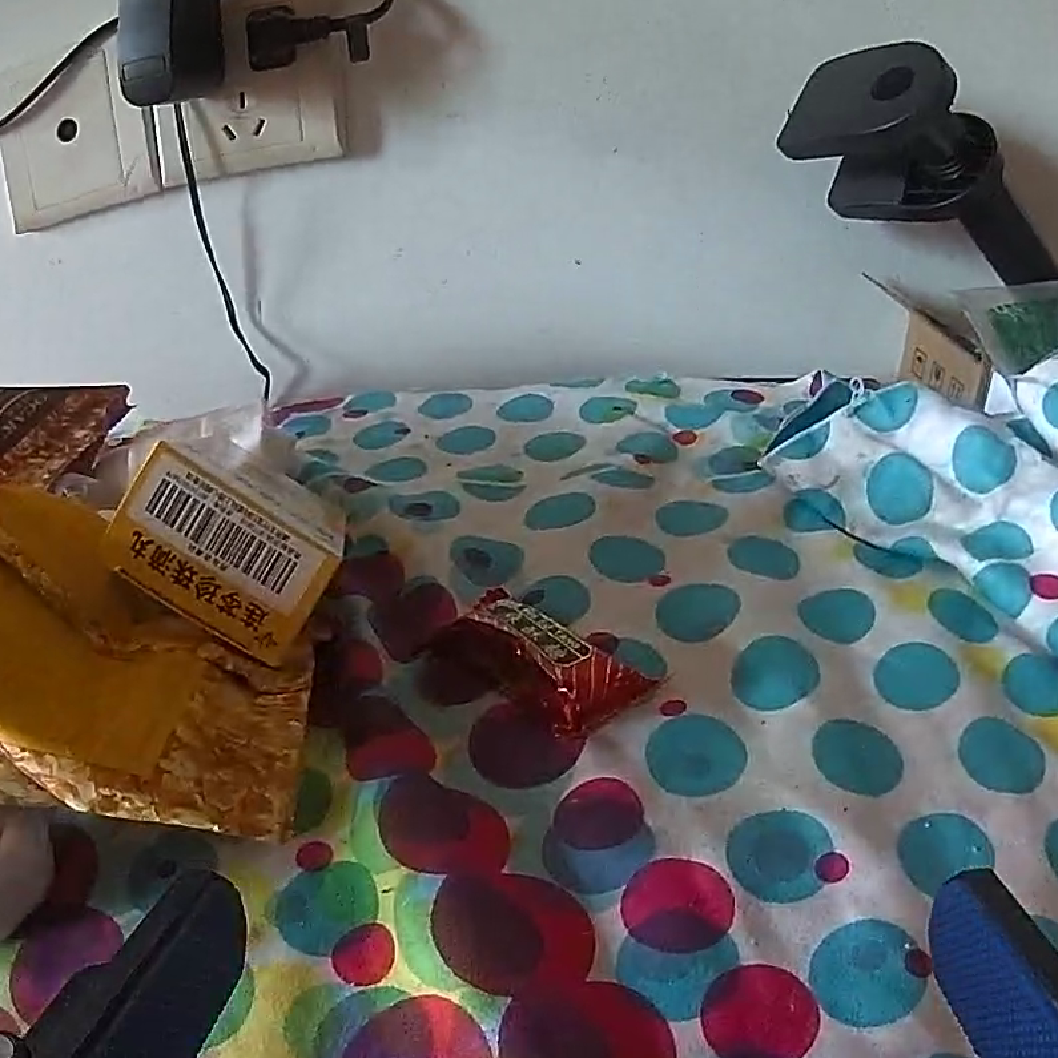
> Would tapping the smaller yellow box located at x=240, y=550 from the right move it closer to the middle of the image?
no
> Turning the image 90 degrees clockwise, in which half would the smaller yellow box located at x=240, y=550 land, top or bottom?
top
